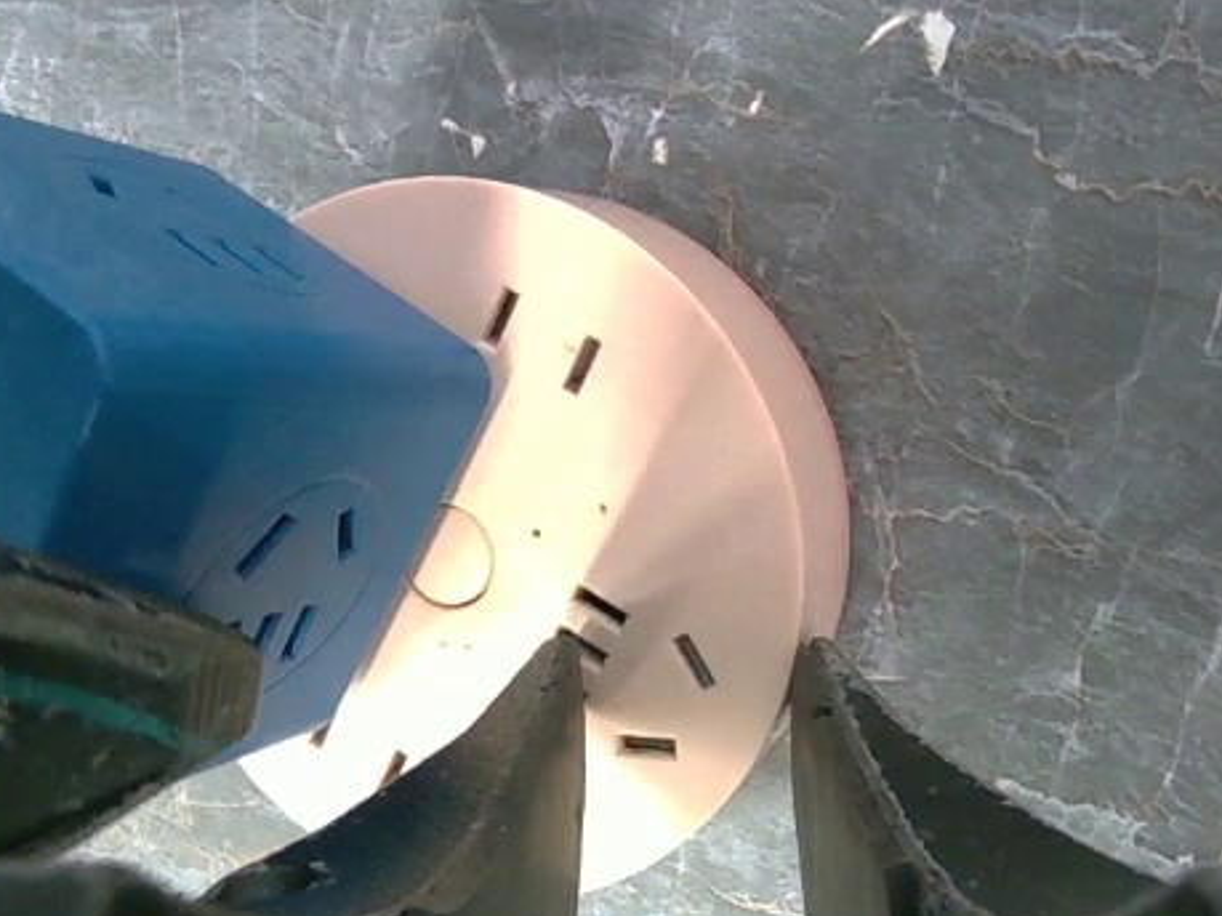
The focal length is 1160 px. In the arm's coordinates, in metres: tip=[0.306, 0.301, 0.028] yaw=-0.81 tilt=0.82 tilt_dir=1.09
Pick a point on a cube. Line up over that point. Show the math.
Cube: at (35, 342)
Going straight down, the gripper lands at: (692, 660)
Gap right in the picture ≈ -0.033 m
Gap up in the picture ≈ 0.039 m
Picture right, in the arm's axes = (cos(yaw), sin(yaw)) = (cos(-0.81), sin(-0.81)) = (0.689, -0.724)
Picture up, in the arm's axes = (-sin(yaw), cos(yaw)) = (0.724, 0.689)
Move = gap right · picture right + gap up · picture up = -0.033 · (0.689, -0.724) + 0.039 · (0.724, 0.689) = (0.005, 0.051) m
New position = tip + move = (0.306, 0.301) + (0.005, 0.051) = (0.311, 0.352) m
Length of the move = √(0.005² + 0.051²) = 0.051 m
Lined up already (within 0.02 m)? 0.051 ≥ 0.02, so no
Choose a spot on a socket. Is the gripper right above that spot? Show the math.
Socket: at (648, 475)
Going straight down, the gripper lands at: (692, 660)
Gap right in the picture ≈ -0.005 m
Gap up in the picture ≈ 0.024 m
Picture right, in the arm's axes = (cos(yaw), sin(yaw)) = (cos(-0.81), sin(-0.81)) = (0.689, -0.724)
Picture up, in the arm's axes = (-sin(yaw), cos(yaw)) = (0.724, 0.689)
Move = gap right · picture right + gap up · picture up = -0.005 · (0.689, -0.724) + 0.024 · (0.724, 0.689) = (0.014, 0.020) m
New position = tip + move = (0.306, 0.301) + (0.014, 0.020) = (0.320, 0.321) m
Length of the move = √(0.014² + 0.020²) = 0.024 m
Lined up (within 0.02 m)? 0.024 ≥ 0.02, so no
